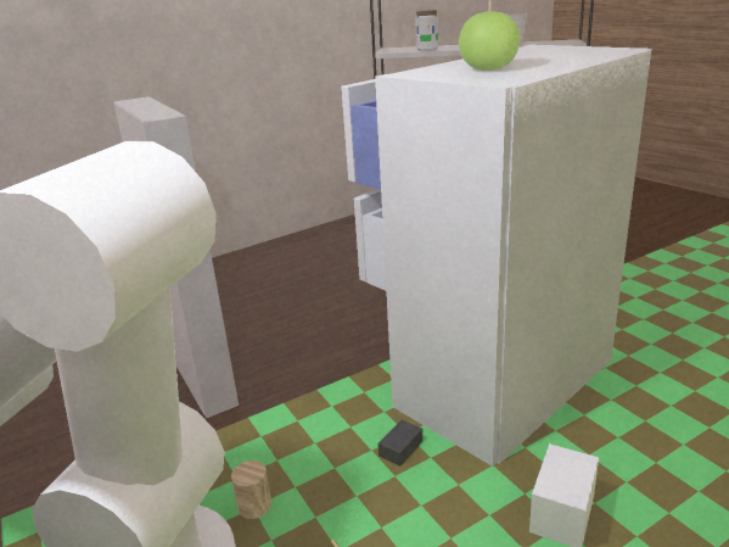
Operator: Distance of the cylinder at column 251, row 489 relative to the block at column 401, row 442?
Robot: Roughly 18.3 centimetres
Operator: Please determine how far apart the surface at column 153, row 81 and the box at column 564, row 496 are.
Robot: Roughly 243.8 centimetres
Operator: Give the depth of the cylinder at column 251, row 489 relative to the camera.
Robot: Roughly 64.6 centimetres
